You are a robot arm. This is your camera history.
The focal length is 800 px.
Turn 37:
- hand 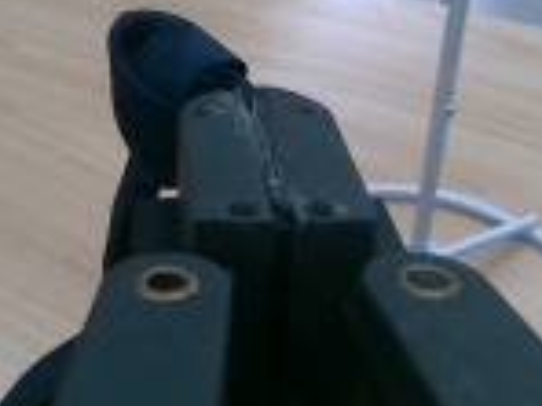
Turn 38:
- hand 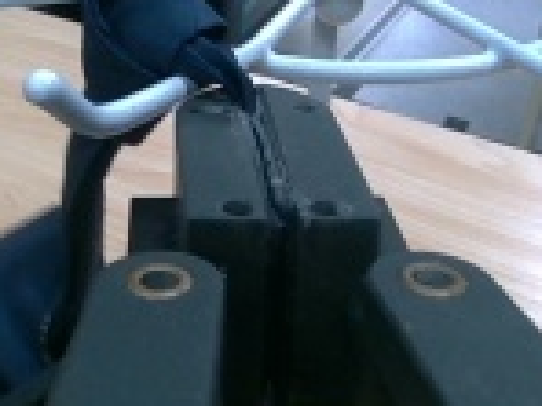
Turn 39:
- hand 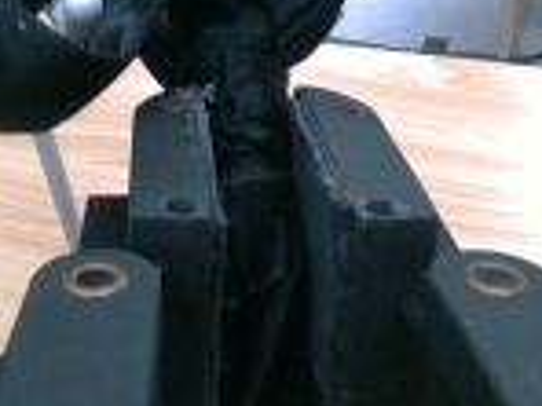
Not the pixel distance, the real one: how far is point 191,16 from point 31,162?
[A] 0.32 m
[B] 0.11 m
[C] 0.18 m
A
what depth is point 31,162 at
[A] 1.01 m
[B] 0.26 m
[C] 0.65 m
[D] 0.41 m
D
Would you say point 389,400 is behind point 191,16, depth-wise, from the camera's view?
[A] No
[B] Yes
A
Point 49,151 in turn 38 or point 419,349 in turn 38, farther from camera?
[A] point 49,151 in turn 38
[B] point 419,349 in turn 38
A
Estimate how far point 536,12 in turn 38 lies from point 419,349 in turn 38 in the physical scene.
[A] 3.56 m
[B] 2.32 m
B
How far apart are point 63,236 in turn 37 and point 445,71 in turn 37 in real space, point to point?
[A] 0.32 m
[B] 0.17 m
B
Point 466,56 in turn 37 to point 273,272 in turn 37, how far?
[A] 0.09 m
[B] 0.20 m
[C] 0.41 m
C
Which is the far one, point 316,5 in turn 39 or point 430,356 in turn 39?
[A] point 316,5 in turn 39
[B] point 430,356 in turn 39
A
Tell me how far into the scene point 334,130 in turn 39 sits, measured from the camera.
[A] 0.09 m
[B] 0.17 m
A
